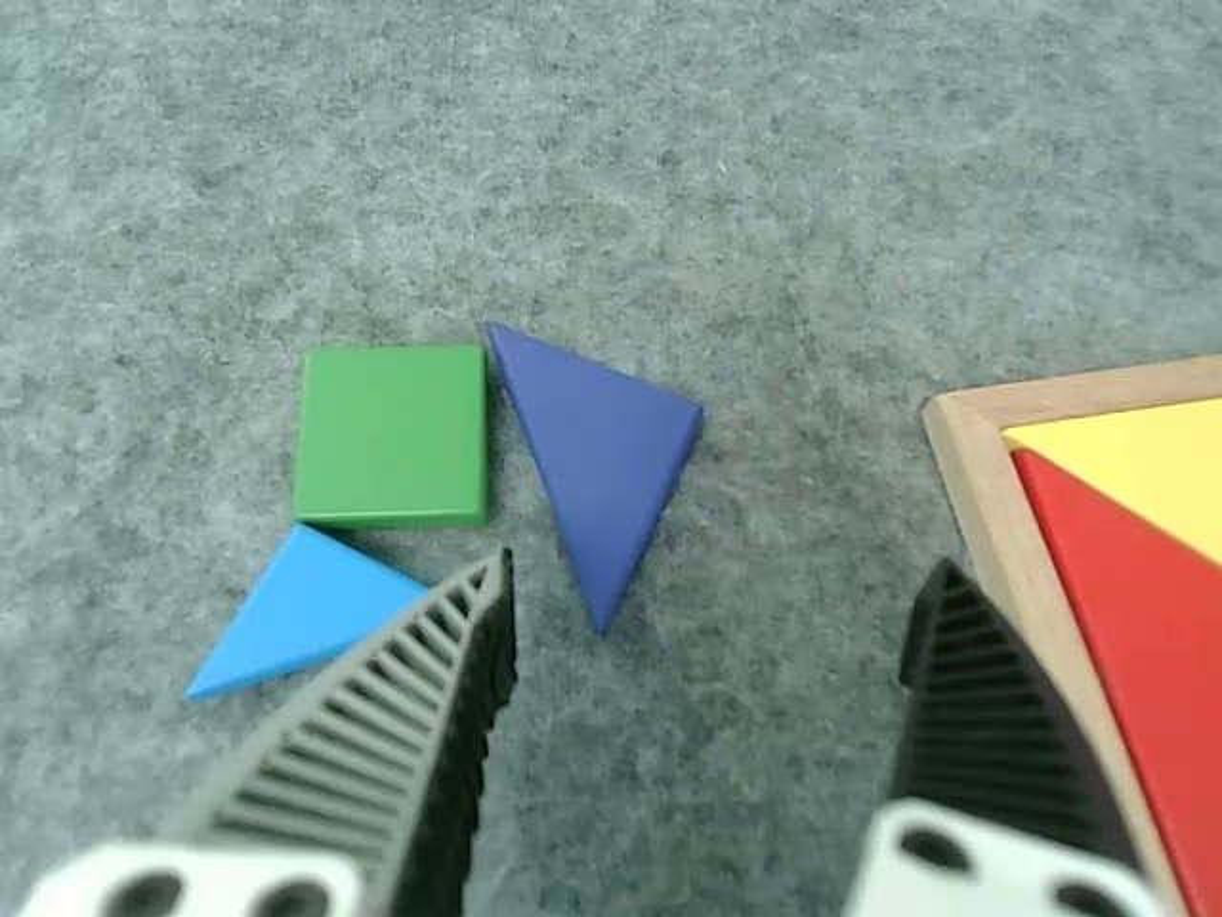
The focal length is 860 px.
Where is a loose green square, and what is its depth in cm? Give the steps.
Pixel: (390, 434)
Edges: (296, 436), (489, 436)
Span in pixels = 489 - 296 = 193 px
Actual span ≈ 3.5 cm
Depth = focal length * actual span / span in pixels = 860 * 3.5 / 193 = 15.6 cm
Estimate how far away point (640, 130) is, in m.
0.211
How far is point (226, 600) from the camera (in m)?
0.156
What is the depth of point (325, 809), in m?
0.082
